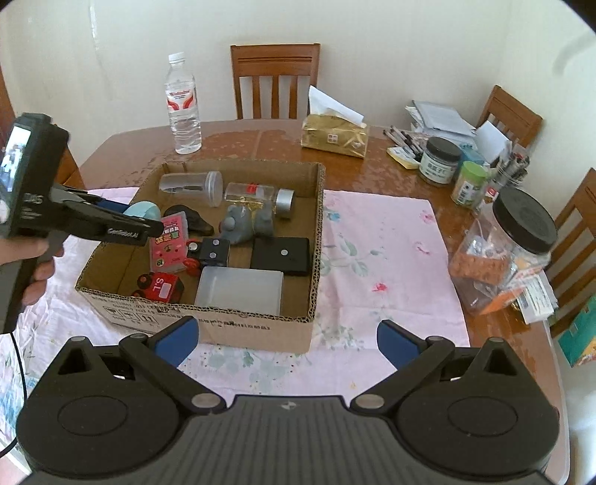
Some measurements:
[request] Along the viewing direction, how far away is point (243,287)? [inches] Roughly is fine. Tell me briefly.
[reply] Close to 10 inches.
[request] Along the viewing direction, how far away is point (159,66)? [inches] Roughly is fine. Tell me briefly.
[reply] Close to 40 inches.
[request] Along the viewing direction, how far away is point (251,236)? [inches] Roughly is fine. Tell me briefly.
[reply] Close to 13 inches.
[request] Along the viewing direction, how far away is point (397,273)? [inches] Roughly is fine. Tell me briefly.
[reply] Close to 13 inches.
